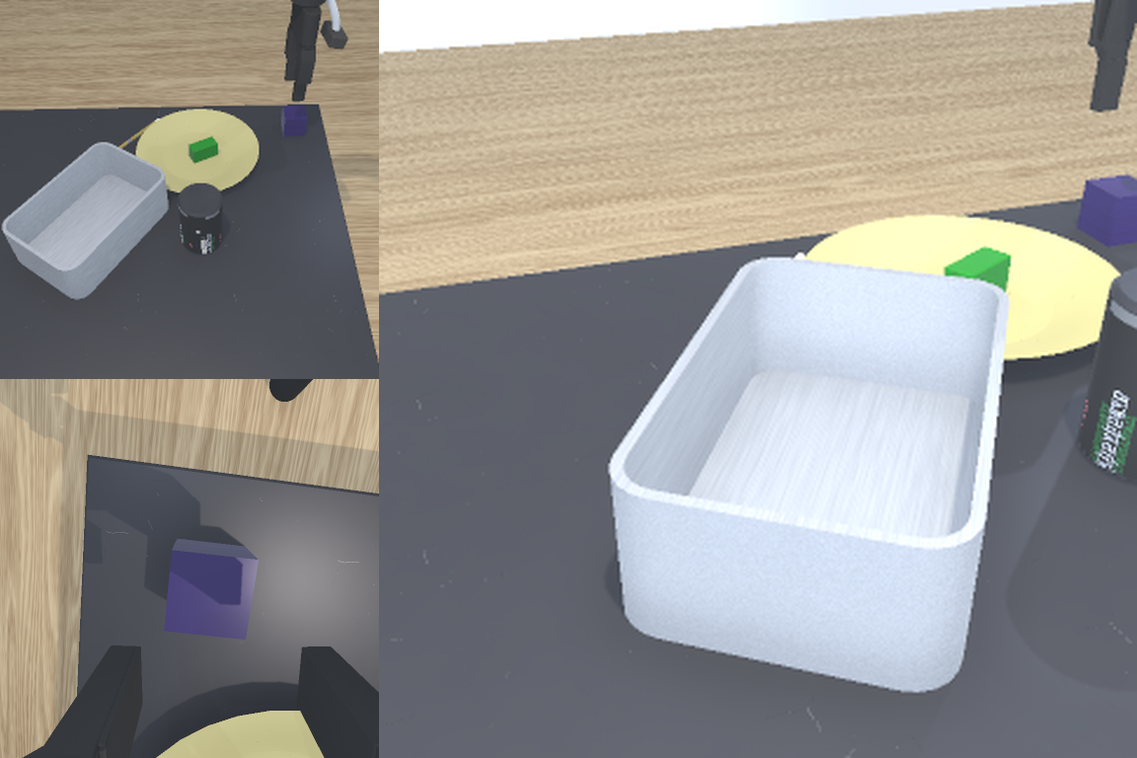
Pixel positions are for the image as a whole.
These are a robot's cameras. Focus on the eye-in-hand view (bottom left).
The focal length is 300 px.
Q: What is the distance between the camera and the block (inches)?
A: 6.4 in.
Q: in my own camera frame should I move up or down so I'm pointing straight at the block
A: Up.
